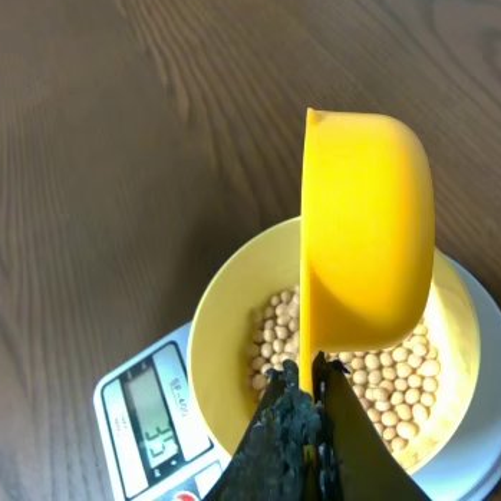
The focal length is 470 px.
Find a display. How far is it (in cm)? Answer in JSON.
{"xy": [144, 392], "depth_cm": 26.5}
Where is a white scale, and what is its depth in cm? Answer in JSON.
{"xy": [165, 458], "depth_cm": 24.3}
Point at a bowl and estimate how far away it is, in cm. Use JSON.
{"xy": [259, 272], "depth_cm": 22.9}
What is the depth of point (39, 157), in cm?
43.5
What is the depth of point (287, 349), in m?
0.222
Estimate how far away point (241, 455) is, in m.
0.063
